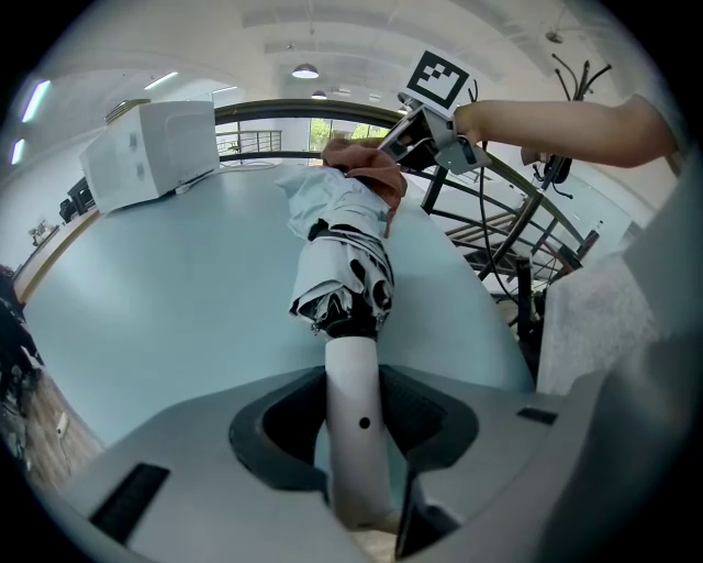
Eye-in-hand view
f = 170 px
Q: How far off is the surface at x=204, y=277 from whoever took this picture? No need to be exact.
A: About 14cm
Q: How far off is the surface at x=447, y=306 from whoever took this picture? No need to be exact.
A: About 17cm
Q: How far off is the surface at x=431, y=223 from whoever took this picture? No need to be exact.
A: About 32cm
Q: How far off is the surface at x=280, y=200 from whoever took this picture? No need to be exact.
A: About 29cm
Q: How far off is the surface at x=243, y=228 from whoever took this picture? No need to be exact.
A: About 21cm
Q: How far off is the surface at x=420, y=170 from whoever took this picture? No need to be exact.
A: About 22cm
